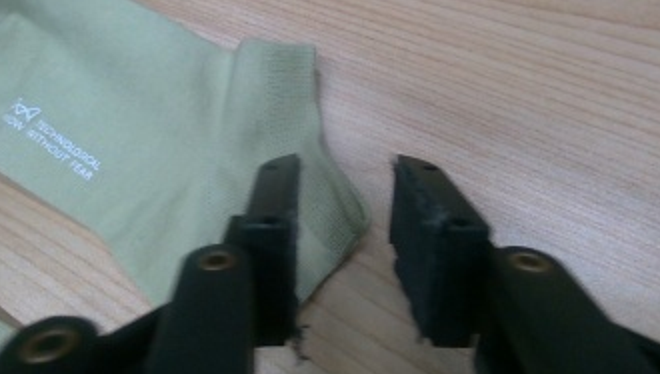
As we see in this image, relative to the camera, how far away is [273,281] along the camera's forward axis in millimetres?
74

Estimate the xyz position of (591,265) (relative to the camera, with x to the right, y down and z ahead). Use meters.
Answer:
(0.074, 0.022, 0.129)

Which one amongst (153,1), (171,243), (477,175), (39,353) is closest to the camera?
(39,353)

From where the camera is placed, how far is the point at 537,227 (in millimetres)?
133

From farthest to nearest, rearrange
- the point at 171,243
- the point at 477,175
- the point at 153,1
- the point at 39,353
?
1. the point at 153,1
2. the point at 477,175
3. the point at 171,243
4. the point at 39,353

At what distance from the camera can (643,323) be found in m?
0.124

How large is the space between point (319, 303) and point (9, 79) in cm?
14.0

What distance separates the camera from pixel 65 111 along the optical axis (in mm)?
143

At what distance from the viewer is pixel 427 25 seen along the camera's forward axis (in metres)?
0.157

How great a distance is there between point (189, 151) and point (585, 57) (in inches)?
5.32

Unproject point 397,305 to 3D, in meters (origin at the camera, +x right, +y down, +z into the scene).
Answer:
(0.019, 0.034, 0.127)

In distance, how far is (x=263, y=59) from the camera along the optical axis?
0.142m

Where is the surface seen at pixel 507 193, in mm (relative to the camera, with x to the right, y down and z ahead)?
(54, 2, 136)

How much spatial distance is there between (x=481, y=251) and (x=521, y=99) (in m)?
0.089

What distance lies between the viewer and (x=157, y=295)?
113mm

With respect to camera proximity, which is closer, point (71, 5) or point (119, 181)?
point (119, 181)

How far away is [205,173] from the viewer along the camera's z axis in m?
0.126

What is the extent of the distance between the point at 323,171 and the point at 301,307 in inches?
1.57

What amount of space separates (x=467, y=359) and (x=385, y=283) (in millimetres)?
29

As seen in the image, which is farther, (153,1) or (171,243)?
(153,1)

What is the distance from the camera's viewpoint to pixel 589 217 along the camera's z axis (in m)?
0.133

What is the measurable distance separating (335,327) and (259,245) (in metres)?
0.063

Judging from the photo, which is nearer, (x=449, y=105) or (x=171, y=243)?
(x=171, y=243)
